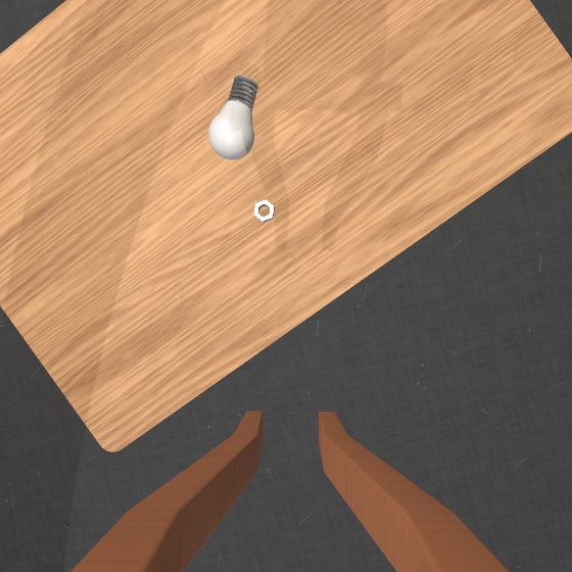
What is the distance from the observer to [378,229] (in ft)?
0.794

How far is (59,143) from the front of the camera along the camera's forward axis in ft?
0.822

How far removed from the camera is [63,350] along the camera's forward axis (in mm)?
256

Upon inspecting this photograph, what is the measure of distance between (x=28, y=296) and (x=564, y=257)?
1.256ft

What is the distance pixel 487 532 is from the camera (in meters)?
0.247

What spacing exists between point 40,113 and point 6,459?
258mm

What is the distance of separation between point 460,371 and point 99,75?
33.1cm

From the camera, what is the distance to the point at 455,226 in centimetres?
24.1

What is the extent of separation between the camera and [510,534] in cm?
24.6

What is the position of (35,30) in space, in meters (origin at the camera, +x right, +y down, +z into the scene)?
(-0.180, -0.184, 0.249)

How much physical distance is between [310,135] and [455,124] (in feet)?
0.326

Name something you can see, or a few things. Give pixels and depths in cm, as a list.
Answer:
- nut (260, 205): 24.0 cm
- bulb (235, 121): 21.6 cm

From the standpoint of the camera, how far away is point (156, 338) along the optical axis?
252 millimetres

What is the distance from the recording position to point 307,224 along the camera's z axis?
244mm

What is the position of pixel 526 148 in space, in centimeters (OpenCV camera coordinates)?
(16.4, -9.3, 23.6)
